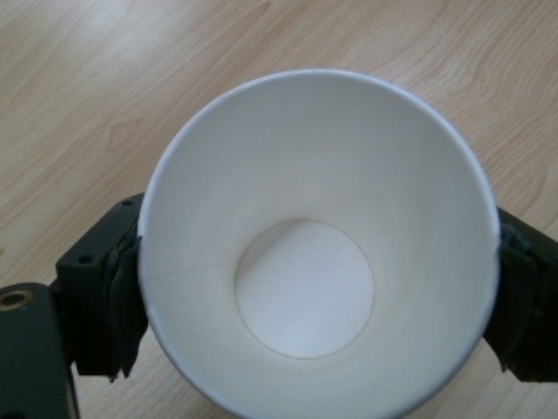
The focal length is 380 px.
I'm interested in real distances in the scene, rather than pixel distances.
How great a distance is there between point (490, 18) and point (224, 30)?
0.132 metres

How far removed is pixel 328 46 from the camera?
188 millimetres

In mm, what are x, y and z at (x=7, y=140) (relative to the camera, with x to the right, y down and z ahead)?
(-134, -34, 179)

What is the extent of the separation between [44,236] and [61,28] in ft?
0.388

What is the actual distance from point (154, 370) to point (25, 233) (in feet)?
0.282

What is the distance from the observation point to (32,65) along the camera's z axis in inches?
7.62

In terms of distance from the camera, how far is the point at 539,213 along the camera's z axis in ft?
0.513

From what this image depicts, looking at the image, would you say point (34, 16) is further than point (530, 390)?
Yes

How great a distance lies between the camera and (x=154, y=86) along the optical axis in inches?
7.28

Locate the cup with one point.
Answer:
[319, 254]

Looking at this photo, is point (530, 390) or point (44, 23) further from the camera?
point (44, 23)

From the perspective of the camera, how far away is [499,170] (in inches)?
6.41

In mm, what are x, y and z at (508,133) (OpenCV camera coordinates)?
(99, -33, 168)

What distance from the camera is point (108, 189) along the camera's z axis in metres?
0.169

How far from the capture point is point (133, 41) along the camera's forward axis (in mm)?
195

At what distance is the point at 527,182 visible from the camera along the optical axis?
161 mm

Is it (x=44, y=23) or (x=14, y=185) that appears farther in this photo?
(x=44, y=23)

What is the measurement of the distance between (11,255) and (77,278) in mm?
126
